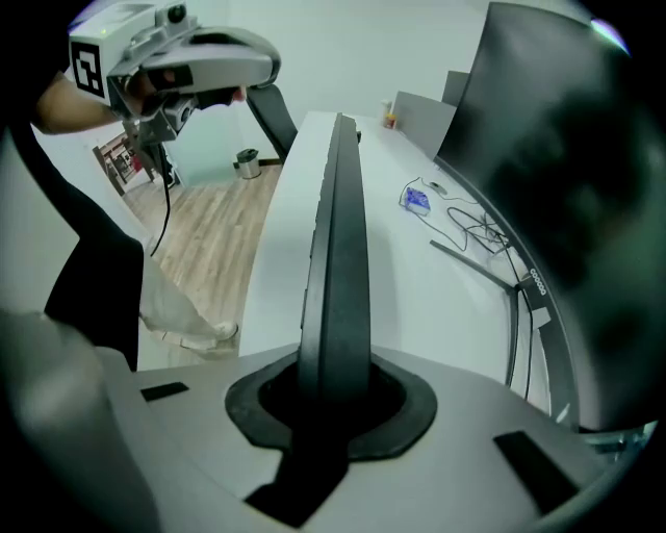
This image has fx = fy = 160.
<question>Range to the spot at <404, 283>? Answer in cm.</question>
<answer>24.9 cm</answer>
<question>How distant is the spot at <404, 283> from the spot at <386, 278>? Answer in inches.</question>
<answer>1.3 in</answer>
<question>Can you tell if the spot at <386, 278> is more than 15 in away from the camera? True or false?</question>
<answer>False</answer>
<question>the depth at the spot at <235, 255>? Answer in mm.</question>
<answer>961 mm</answer>
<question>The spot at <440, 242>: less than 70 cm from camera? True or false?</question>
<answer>True</answer>
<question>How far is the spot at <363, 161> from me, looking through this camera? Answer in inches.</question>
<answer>18.8 in</answer>
